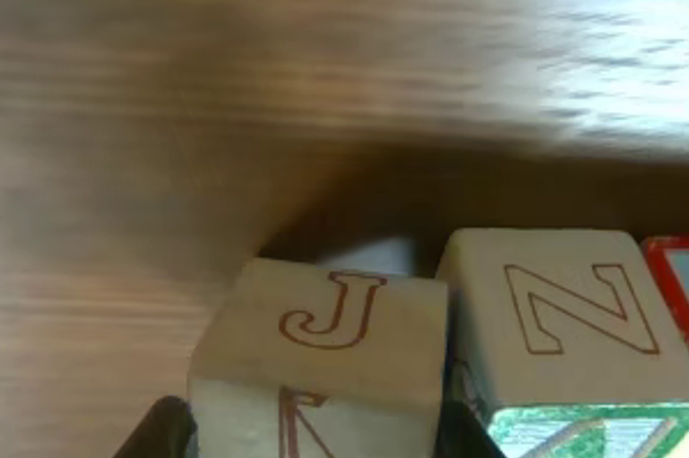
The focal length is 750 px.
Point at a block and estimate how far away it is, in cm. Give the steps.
Location: (319, 355)
Opposite edges: (193, 401), (433, 430)
Span in the image = sqrt((433 - 193)^2 + (430 - 401)^2) = 242 px
Physical span: about 2.8 cm
Depth = focal length * physical span / span in the image = 750 * 2.8 / 242 = 8.7 cm
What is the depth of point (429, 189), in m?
0.108
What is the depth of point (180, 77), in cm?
9.2
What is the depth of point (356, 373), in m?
0.089
